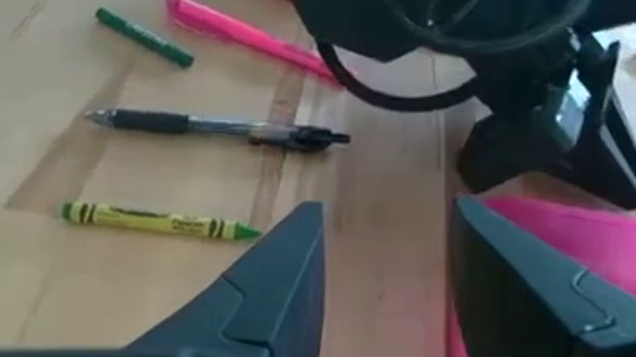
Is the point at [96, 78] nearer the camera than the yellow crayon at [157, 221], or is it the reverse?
The yellow crayon at [157, 221].
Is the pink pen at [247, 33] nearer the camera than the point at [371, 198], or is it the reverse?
The point at [371, 198].
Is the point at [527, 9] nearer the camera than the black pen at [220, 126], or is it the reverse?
The point at [527, 9].
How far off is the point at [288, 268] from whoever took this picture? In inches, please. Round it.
3 inches.
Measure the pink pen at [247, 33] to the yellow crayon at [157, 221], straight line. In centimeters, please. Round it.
14 centimeters.
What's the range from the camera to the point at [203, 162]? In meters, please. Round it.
0.31 meters.
